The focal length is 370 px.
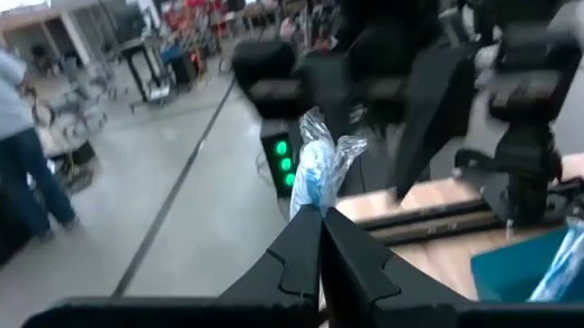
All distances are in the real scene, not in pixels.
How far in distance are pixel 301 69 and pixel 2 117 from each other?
2.801m

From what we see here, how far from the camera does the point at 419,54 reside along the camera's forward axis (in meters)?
0.189

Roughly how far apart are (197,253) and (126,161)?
2.165 meters

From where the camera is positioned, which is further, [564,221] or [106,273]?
[106,273]

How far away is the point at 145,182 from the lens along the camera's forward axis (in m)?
3.318

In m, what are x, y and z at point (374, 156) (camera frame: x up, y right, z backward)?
(0.048, 0.538, -2.401)

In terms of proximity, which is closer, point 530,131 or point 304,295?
point 304,295

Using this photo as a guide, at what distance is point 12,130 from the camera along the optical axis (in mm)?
2336

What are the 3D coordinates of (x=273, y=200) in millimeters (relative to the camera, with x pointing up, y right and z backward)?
(-253, -125, -2527)

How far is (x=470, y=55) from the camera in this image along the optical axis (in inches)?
7.02

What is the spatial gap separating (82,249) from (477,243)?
2670mm

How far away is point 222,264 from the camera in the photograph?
205.3 centimetres

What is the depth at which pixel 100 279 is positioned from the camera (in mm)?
2195

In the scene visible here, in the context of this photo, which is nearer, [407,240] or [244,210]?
[407,240]

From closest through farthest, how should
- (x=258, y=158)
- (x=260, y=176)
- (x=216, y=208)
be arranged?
(x=216, y=208) < (x=260, y=176) < (x=258, y=158)

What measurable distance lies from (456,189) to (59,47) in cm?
610.6

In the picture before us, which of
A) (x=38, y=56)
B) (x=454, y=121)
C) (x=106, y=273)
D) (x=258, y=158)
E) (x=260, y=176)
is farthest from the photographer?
(x=38, y=56)

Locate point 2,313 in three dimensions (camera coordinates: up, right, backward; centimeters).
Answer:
(-89.2, -171.7, -211.8)

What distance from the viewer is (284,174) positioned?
7.701 ft

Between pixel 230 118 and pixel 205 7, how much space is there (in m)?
2.483

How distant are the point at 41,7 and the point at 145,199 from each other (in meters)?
3.903

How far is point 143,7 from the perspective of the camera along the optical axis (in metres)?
5.530

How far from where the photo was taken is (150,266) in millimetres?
2193
